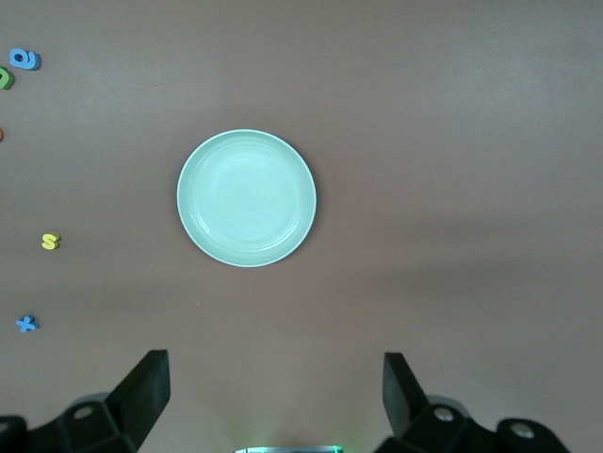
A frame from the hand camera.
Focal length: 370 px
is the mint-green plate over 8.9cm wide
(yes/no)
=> Yes
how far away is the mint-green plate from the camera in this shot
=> The mint-green plate sits about 54.1cm away.
